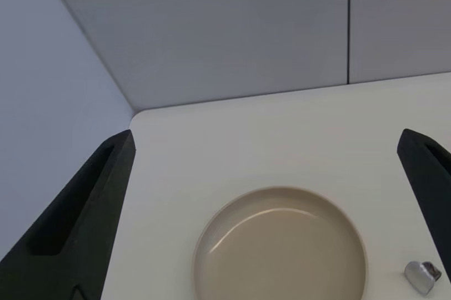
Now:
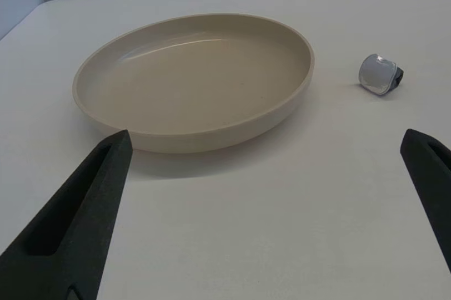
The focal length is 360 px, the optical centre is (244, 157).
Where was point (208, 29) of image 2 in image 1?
[281, 195]
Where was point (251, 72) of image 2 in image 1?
[319, 251]
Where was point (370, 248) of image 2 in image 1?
out of view
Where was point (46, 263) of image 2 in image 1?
on the gripper
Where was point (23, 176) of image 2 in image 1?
out of view
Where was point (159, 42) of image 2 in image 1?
[243, 208]
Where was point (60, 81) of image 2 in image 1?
[172, 241]
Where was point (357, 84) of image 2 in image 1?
[403, 273]
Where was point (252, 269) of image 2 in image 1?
out of view
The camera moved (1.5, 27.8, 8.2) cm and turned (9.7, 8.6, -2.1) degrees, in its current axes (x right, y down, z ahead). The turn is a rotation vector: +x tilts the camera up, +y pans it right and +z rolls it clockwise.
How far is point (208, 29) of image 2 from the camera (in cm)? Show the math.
Match in image 1: (281, 195)
Lens distortion: small
Corrected for the turn = (281, 195) rotated by (-9.7, -8.6, 2.1) degrees = (224, 259)
Disparity in y = 259 - 29 = 230 px
Pixels from centre = 259 - 157 = 102 px
Depth = (focal length * move down - pixels from centre * move ahead) / disparity = (360 * 27.8 - 102 * 8.2) / 230 = (10008 - 836.4) / 230 = 9171.6 / 230 = 39.9 cm
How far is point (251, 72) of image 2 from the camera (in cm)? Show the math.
Match in image 1: (319, 251)
Lens distortion: small
Corrected for the turn = (319, 251) rotated by (-9.7, -8.6, 2.1) degrees = (262, 319)
Disparity in y = 319 - 72 = 247 px
Pixels from centre = 319 - 157 = 162 px
Depth = (focal length * move down - pixels from centre * move ahead) / disparity = (360 * 27.8 - 162 * 8.2) / 247 = (10008 - 1328.4) / 247 = 8679.6 / 247 = 35.1 cm
